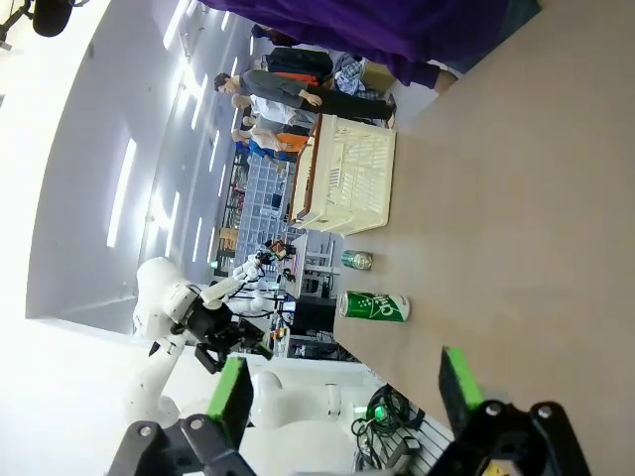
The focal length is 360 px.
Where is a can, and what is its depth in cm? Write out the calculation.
Position in the image: (371, 306)
Opposite edges: (373, 320), (375, 294)
Size in the image = √((375 − 373)² + (320 − 294)²) = 26 px
Physical size ≈ 4.9 cm
Depth = focal length × physical size ÷ size in the image = 360 × 4.9 ÷ 26 = 67.8 cm
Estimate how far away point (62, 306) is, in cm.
223.0
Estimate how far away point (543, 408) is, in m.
0.079
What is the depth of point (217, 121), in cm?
597.7
